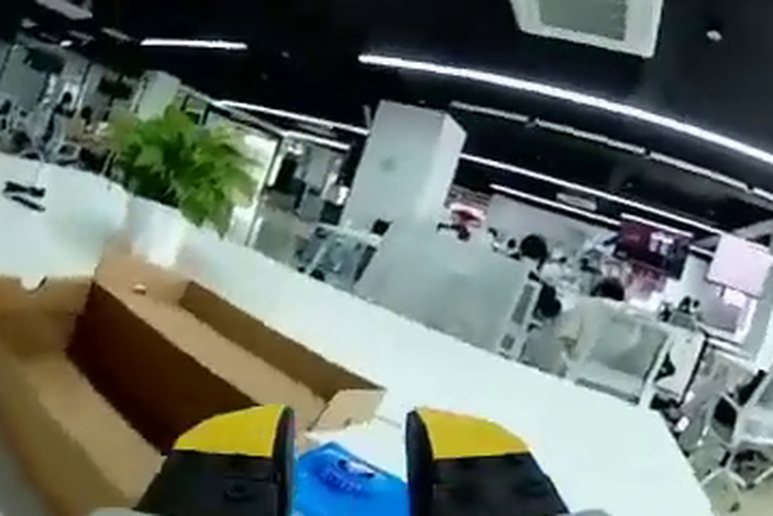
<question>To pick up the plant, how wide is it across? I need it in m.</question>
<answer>It measures about 0.180 m.</answer>
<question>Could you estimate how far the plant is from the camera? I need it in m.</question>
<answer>Estimated at 0.876 m.</answer>
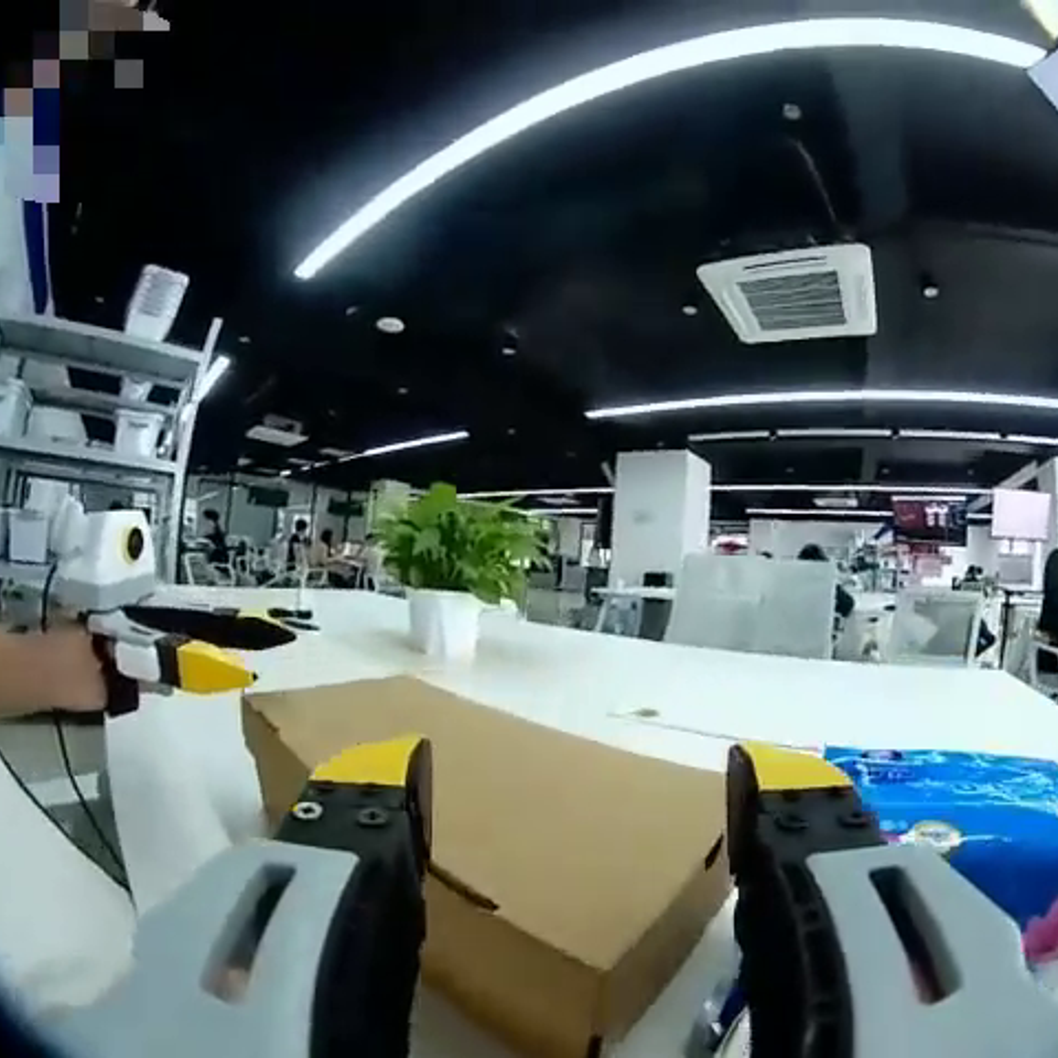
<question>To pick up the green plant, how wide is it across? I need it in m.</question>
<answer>It measures about 0.178 m.</answer>
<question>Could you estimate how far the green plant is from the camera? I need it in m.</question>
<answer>Estimated at 0.837 m.</answer>
